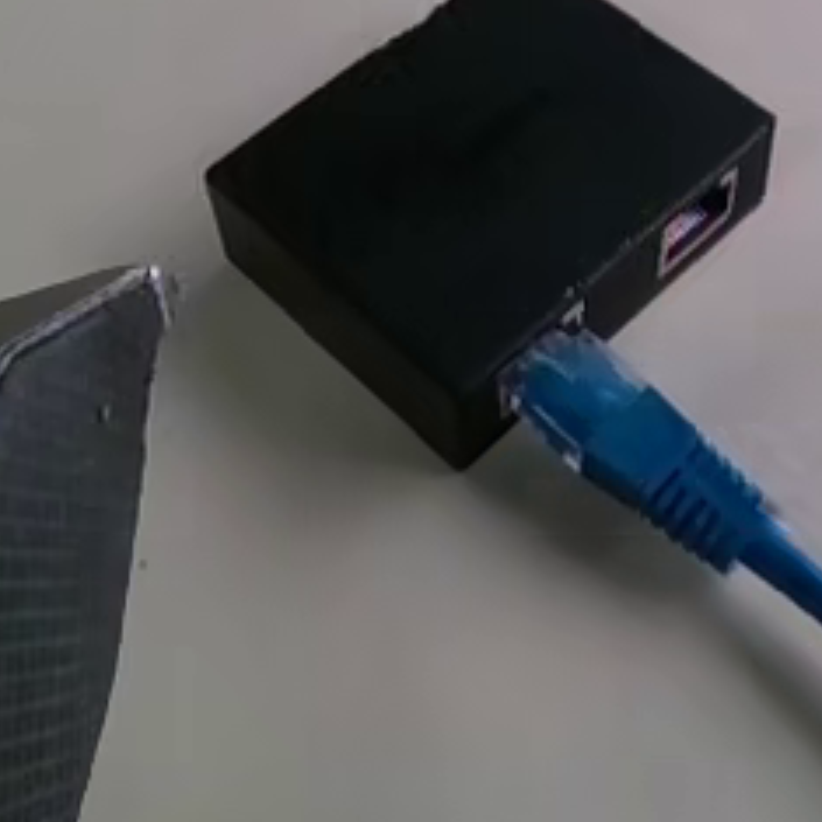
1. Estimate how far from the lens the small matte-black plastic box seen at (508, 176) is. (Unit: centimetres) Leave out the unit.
17.3
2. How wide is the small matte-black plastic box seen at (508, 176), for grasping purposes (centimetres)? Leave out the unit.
6.0
